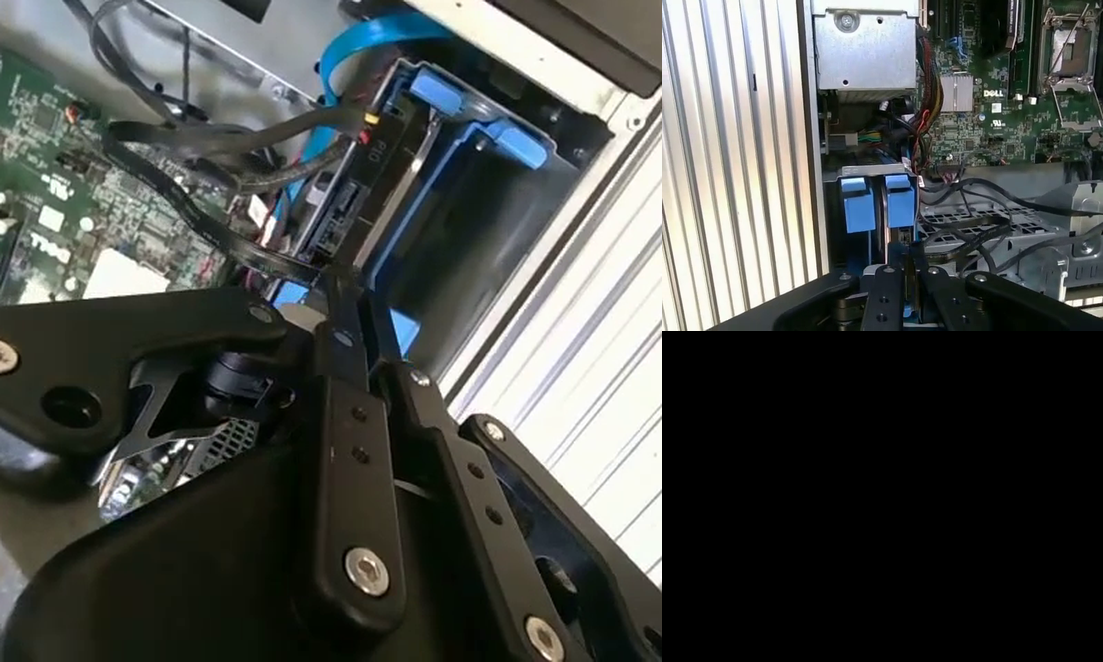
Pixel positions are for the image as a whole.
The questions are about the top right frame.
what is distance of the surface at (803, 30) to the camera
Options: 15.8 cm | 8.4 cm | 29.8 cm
15.8 cm

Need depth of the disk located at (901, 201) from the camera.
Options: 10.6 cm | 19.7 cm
19.7 cm

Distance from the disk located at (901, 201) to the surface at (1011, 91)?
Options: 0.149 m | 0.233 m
0.233 m

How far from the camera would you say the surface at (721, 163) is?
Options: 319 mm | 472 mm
319 mm

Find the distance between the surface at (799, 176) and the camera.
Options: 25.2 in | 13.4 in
13.4 in

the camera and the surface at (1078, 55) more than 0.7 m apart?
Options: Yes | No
No

